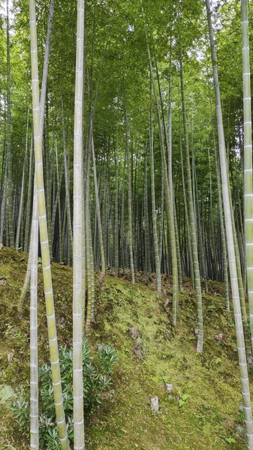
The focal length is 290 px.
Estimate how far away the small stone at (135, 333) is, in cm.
402.0
